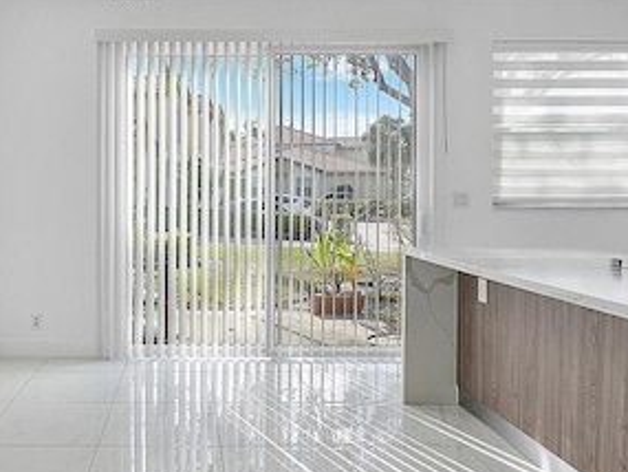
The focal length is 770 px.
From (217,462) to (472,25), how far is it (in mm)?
3659

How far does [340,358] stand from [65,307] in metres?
2.00

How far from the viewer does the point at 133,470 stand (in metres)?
3.21

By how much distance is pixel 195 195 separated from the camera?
5.41 meters

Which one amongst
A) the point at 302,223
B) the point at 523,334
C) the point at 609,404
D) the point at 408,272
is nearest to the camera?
the point at 609,404

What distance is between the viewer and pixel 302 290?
562cm

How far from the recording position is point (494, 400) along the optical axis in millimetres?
4000

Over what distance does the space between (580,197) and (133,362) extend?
336 centimetres

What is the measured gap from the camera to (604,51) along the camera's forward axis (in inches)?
227

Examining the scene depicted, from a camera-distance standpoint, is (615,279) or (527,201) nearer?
(615,279)

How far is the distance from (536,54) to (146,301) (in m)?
3.27

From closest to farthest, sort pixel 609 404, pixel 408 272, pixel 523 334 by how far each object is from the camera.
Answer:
pixel 609 404 → pixel 523 334 → pixel 408 272

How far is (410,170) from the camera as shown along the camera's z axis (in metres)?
5.72

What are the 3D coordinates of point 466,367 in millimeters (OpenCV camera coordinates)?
(791, 699, 4375)

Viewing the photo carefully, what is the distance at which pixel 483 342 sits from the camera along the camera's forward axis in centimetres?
412

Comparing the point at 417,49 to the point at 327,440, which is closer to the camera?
the point at 327,440

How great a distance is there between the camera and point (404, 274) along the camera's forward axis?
4.52 metres

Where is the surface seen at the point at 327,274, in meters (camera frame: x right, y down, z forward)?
(0.07, 0.27, 5.64)

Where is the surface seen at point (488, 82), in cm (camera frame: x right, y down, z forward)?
(120, -109, 565)

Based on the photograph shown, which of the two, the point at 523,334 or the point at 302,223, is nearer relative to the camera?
the point at 523,334

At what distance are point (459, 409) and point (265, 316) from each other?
1.63 meters

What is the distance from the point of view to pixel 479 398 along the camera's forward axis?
4.21 meters

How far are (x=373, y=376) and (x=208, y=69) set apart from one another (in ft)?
7.80
